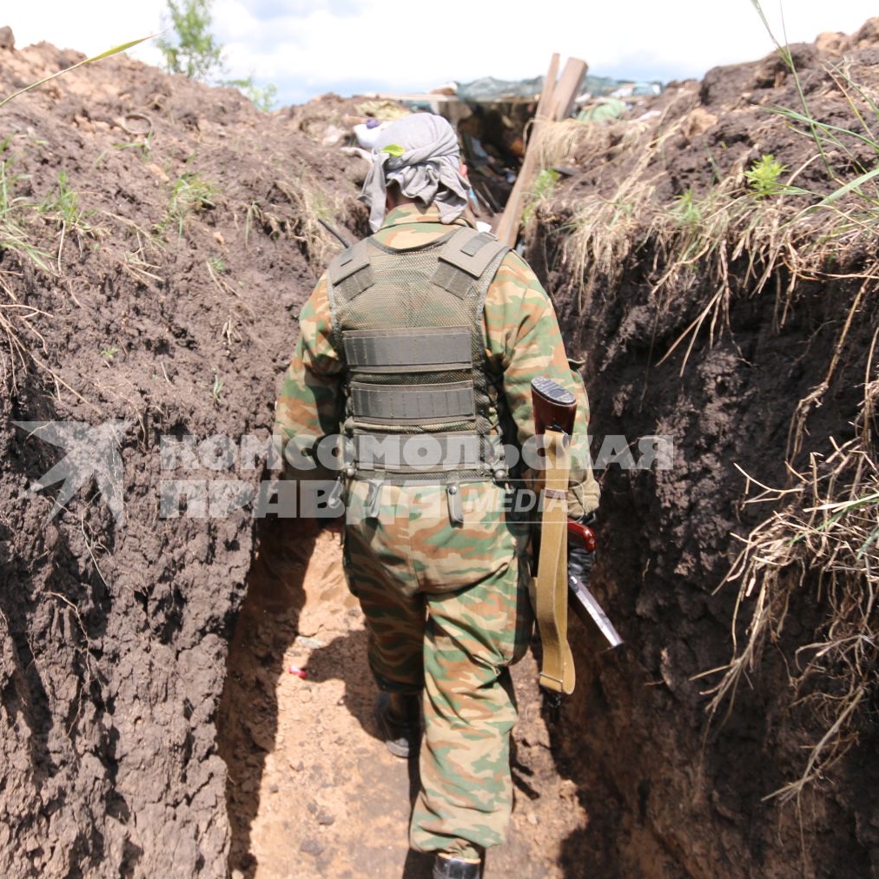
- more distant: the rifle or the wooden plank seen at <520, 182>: The wooden plank
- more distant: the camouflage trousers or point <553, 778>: Point <553, 778>
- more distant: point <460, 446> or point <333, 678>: Point <333, 678>
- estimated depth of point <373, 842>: 2.1 m
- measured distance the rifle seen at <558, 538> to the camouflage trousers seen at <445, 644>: 0.3 m
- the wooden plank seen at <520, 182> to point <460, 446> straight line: 2.0 m
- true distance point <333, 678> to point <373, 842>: 0.5 m
